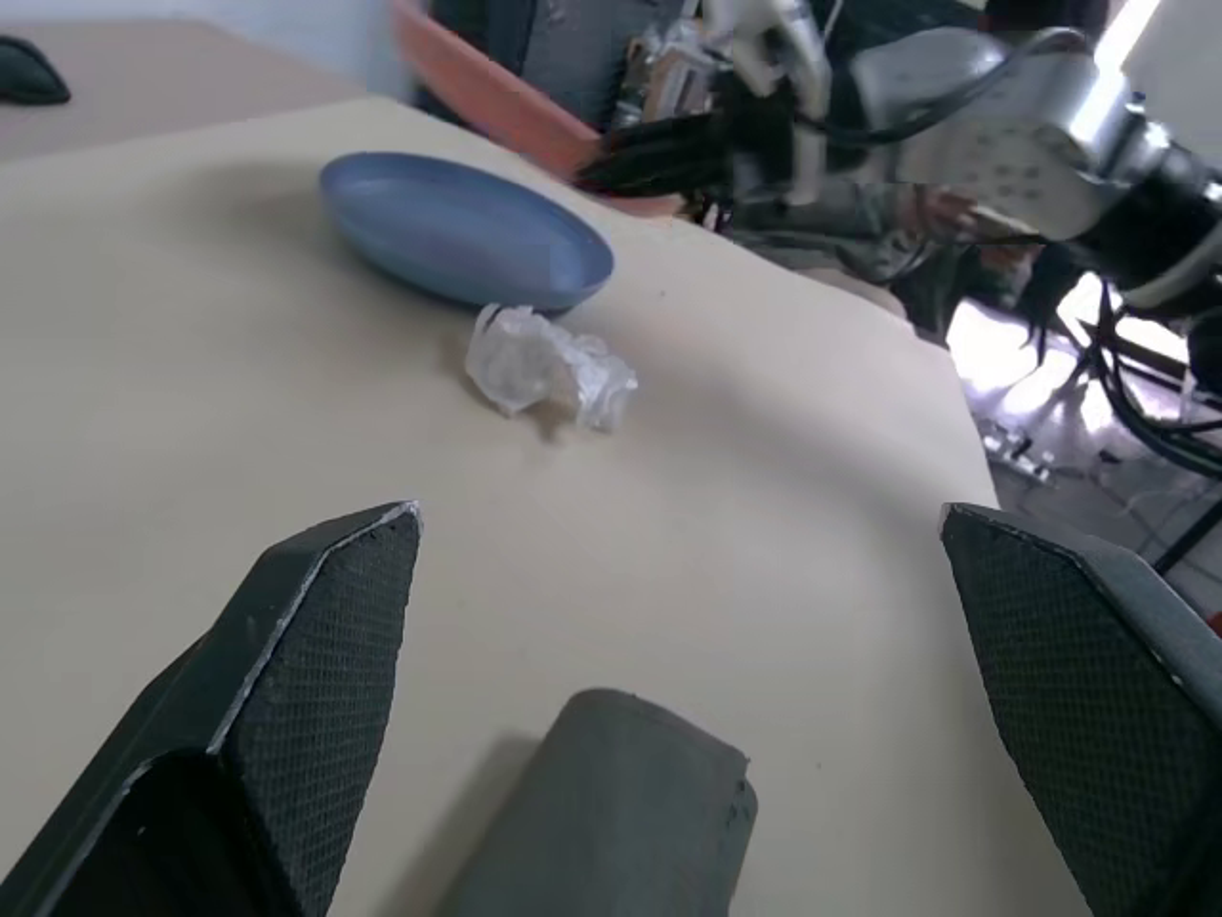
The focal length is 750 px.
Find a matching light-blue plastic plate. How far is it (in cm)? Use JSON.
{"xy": [466, 228], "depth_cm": 51.4}
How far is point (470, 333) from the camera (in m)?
0.413
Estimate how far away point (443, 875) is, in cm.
18.8
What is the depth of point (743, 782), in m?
0.200
